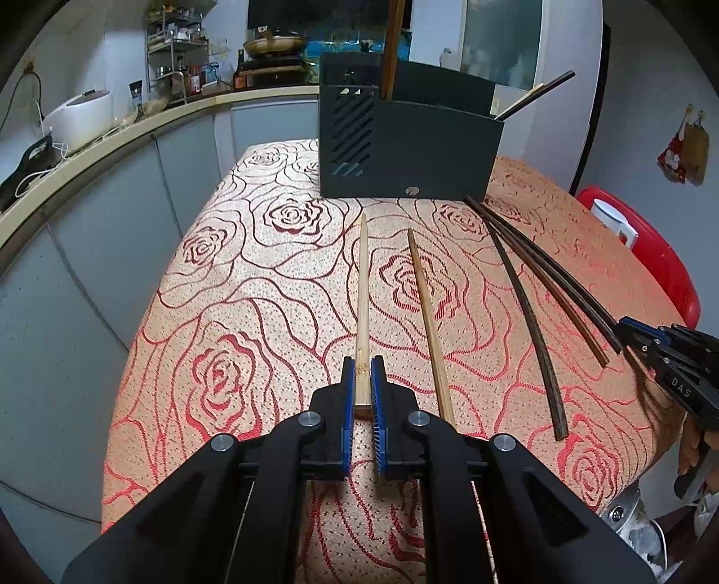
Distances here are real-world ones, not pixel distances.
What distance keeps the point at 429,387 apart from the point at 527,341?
0.276ft

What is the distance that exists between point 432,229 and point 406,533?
246mm

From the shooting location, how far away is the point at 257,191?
306 mm

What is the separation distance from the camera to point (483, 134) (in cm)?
25.1

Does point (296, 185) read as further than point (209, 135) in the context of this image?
No

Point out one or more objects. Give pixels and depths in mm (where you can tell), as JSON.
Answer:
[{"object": "light bamboo chopstick", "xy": [362, 287], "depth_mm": 194}, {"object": "rose-patterned tablecloth", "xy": [252, 278], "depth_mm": 195}, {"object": "dark grey utensil holder", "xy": [405, 148], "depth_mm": 260}, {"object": "kitchen counter", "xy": [115, 139]}, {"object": "rice cooker", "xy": [81, 117]}]

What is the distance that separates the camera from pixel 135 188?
19.05 inches

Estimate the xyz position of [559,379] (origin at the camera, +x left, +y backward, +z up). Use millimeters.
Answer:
(-134, -144, -54)

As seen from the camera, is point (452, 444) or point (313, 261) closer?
point (452, 444)

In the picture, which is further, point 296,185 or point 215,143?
point 215,143

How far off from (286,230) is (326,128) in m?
0.112

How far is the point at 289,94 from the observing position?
2.754 feet

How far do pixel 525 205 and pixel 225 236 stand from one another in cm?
39.5

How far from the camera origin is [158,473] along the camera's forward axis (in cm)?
9.1

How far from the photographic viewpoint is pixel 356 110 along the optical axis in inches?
8.83

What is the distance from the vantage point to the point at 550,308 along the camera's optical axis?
190 millimetres

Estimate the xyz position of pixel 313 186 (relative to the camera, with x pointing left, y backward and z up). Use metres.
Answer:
(0.055, -0.318, 0.137)

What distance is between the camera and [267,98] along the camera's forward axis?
32.97 inches
